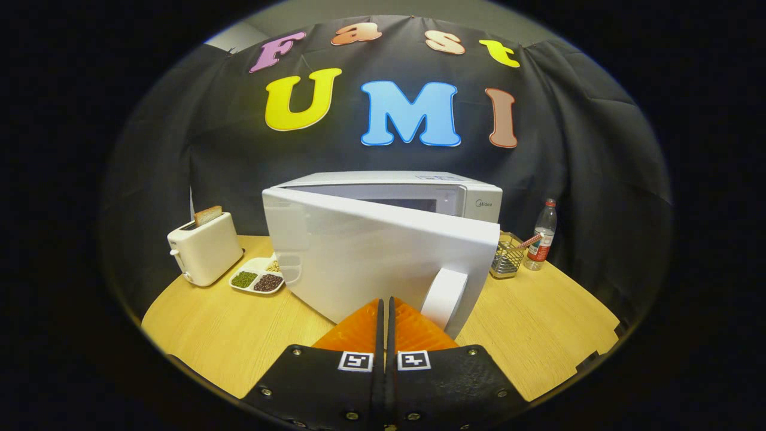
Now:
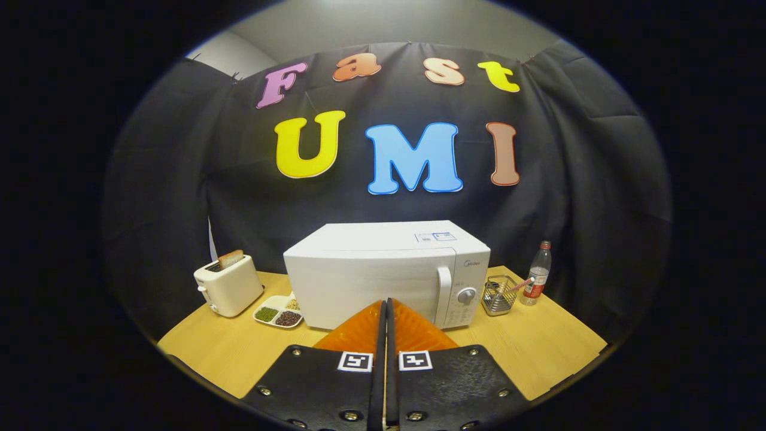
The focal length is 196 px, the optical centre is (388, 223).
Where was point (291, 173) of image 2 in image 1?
[279, 127]
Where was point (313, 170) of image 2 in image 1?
[303, 122]
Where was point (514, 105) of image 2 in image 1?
[514, 78]
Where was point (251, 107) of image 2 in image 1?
[244, 73]
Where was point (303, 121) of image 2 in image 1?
[296, 78]
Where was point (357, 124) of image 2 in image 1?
[353, 82]
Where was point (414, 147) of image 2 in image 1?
[411, 102]
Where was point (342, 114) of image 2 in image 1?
[338, 71]
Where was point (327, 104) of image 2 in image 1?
[323, 64]
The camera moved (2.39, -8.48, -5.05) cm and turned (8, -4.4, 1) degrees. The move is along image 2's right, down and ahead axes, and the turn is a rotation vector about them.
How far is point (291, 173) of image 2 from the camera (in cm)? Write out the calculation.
Match in image 1: (279, 127)
Lens distortion: too large to triangulate
Depth by eye ≈ 69.5 cm
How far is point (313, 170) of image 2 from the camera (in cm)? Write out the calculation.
Match in image 1: (303, 122)
Lens distortion: too large to triangulate
Depth by eye ≈ 69.5 cm
